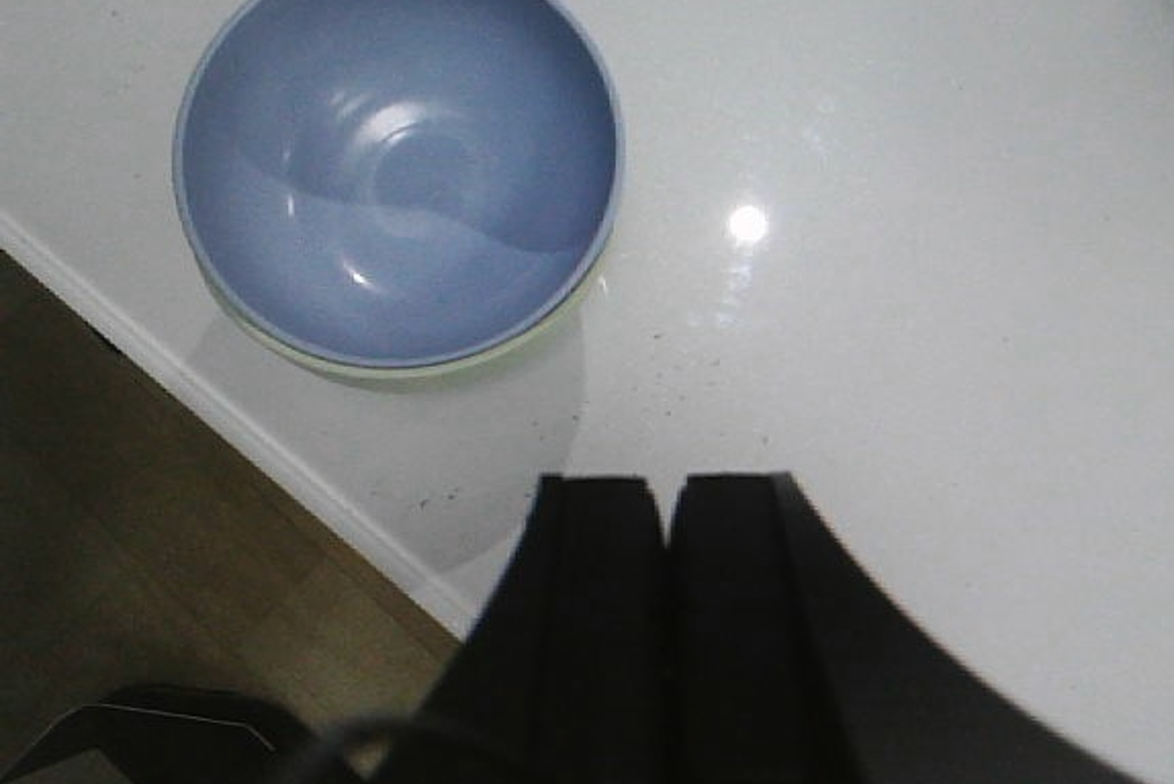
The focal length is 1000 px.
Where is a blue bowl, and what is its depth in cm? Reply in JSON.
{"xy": [397, 144], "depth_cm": 36.3}
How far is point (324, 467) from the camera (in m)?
0.339
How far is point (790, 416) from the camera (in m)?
0.356
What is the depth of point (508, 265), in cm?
35.0
